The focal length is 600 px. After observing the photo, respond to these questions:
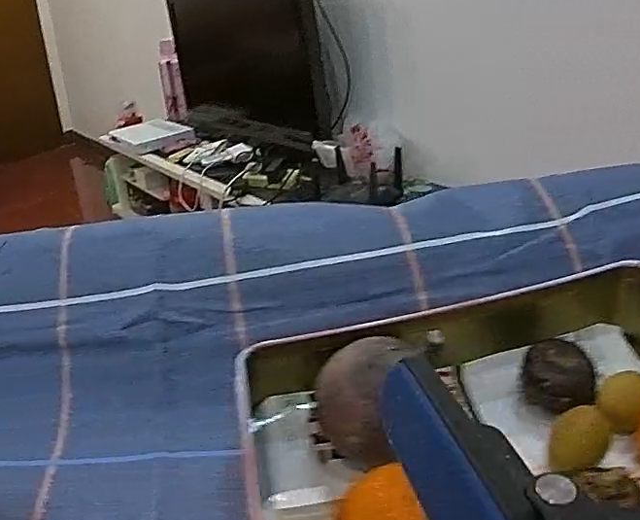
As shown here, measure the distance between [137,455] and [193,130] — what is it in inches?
76.51

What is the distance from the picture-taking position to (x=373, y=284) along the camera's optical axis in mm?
295

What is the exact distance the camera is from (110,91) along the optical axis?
3183mm

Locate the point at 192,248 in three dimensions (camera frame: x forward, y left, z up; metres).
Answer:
(0.304, 0.066, 0.006)

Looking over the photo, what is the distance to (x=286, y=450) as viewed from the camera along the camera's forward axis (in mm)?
240

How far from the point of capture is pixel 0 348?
0.903ft

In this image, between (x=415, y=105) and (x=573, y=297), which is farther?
(x=415, y=105)

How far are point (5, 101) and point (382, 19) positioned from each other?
338.5 cm

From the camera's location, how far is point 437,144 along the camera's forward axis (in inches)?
56.83

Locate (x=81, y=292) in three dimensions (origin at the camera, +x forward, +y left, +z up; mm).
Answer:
(290, 122, -18)

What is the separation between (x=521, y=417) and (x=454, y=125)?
3.979 ft

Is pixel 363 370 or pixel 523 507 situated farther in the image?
pixel 363 370

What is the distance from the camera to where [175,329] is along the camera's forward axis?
284 mm

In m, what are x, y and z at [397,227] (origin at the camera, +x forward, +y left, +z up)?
(0.308, -0.040, 0.016)

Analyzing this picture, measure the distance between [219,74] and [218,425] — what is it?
173.7 centimetres

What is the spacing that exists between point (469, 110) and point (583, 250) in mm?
1097

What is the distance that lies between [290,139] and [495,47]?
0.639 m

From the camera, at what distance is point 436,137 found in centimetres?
143.5

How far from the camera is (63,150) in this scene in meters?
4.028

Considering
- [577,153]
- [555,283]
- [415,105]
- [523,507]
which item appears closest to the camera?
[523,507]

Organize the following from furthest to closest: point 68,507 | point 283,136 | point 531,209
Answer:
point 283,136
point 531,209
point 68,507

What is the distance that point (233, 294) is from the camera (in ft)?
0.959
